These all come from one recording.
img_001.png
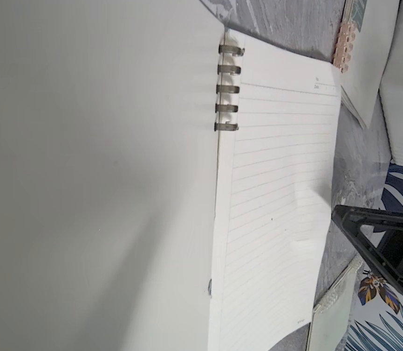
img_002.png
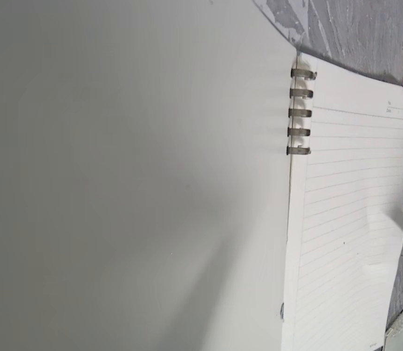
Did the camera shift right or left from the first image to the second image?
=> left
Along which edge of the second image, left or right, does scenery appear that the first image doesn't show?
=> left
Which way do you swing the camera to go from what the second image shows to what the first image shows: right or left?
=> right
